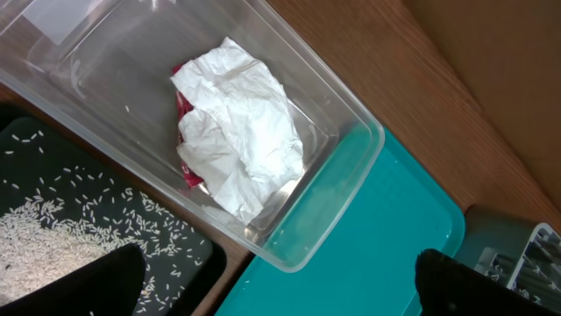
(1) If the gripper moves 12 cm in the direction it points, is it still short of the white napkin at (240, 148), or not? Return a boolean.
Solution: True
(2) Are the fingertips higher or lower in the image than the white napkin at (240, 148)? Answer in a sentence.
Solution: The fingertips are lower in the image.
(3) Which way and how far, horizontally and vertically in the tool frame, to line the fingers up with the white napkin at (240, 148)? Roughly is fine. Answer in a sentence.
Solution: In the gripper's own frame, pointing the fingers straight at the white napkin at (240, 148) calls for a shift of 4 cm left and 5 cm down.
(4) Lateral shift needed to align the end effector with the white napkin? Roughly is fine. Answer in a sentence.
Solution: Taken left-right from the claw, the white napkin is located 4 cm left.
